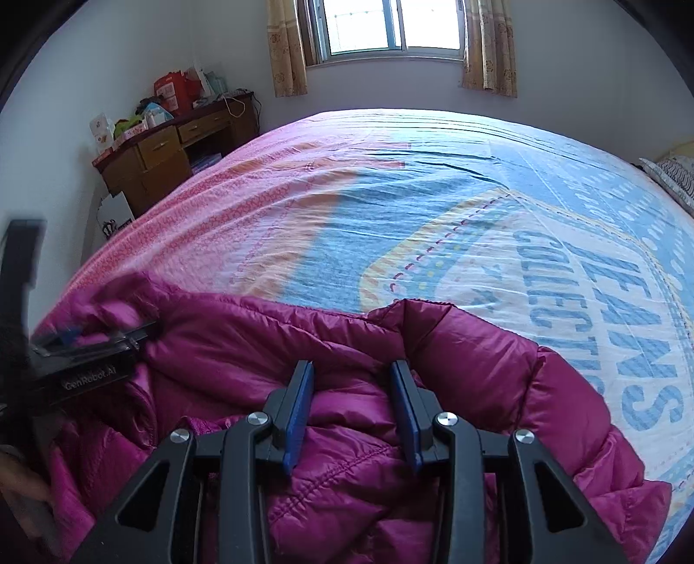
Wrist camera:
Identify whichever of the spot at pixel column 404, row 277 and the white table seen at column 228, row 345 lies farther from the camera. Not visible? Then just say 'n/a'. n/a
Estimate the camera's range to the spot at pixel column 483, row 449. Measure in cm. 6.5 centimeters.
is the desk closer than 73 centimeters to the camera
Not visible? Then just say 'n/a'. No.
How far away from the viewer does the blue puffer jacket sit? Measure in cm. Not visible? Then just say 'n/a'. n/a
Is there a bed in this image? Yes.
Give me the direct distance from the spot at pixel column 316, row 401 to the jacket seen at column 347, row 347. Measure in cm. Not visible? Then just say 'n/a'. 2.8 centimeters.
